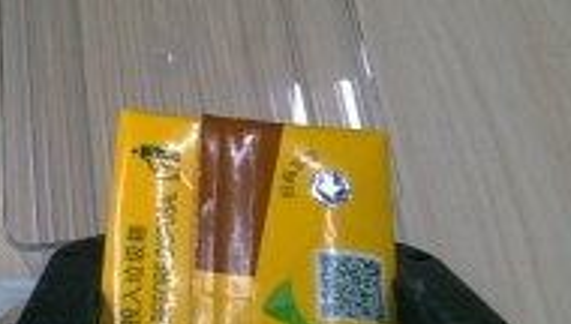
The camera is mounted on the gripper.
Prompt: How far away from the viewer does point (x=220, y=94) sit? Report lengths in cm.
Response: It's 36.1 centimetres away.

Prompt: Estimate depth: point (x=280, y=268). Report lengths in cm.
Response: About 7.5 centimetres from the camera.

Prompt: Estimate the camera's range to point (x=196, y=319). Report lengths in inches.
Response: That's 2.8 inches.

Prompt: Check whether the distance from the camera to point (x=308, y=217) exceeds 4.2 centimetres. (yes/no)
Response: yes

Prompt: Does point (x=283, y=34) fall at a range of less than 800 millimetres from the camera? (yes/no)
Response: yes

